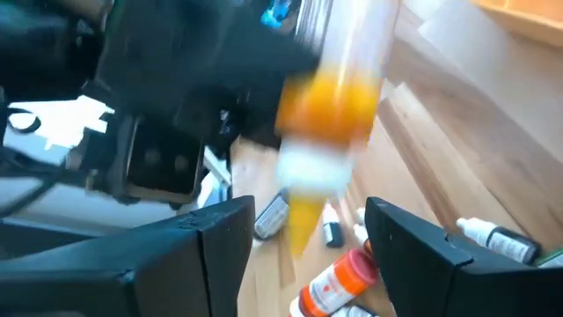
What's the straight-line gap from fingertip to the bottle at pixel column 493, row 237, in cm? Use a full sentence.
The gap from the gripper tips to the bottle at pixel column 493, row 237 is around 15.1cm.
